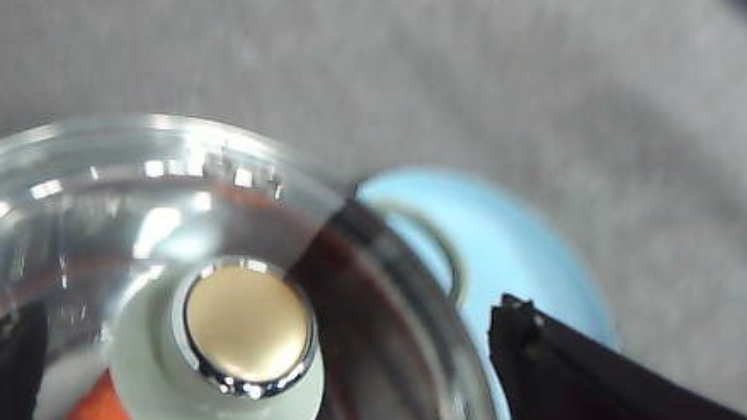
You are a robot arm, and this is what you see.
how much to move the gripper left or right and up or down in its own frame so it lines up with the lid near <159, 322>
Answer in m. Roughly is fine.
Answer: 0.03 meters left and 0.05 meters down
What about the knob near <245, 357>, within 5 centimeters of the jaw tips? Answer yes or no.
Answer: no
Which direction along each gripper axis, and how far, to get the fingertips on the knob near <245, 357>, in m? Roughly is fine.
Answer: 0.01 meters left, 0.06 meters down and 0.07 meters forward
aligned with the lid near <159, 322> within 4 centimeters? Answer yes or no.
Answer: no
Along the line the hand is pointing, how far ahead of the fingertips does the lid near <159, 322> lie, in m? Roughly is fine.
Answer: 0.09 meters
